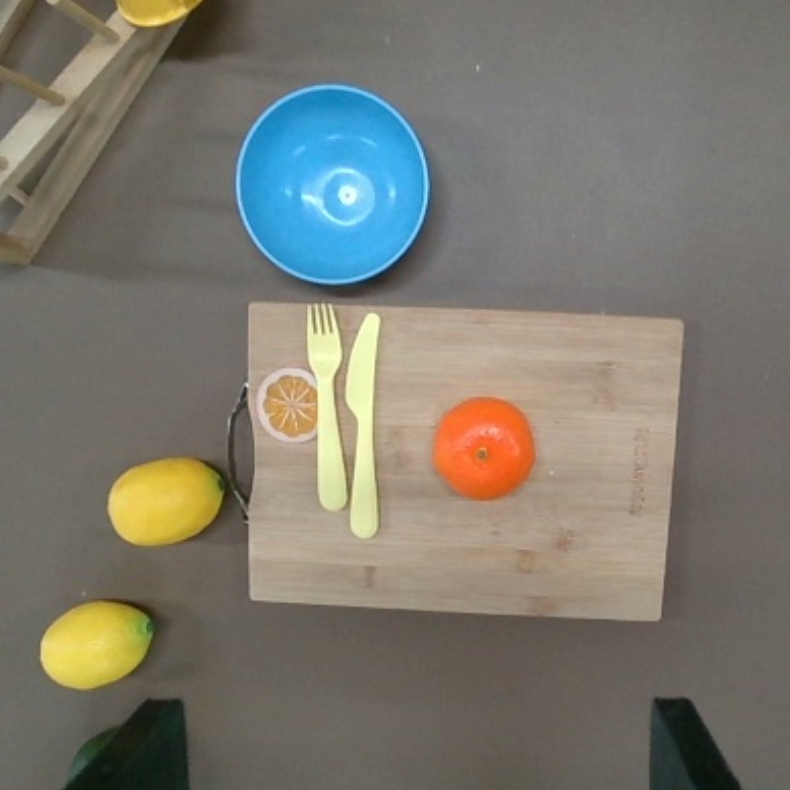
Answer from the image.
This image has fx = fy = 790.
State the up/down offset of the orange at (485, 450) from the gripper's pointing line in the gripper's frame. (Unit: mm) Up: 5 millimeters
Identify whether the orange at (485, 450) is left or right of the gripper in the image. Right
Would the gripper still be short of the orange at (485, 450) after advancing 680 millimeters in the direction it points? No
